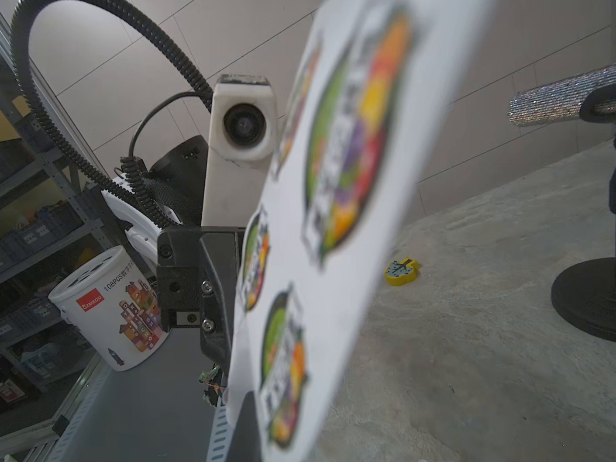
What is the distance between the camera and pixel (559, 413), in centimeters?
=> About 31.5 cm.
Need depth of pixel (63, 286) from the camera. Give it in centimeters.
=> About 58.7 cm.
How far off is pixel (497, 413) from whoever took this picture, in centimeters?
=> About 33.0 cm.
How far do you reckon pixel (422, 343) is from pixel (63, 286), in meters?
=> About 0.727 m.
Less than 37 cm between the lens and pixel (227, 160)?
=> Yes.
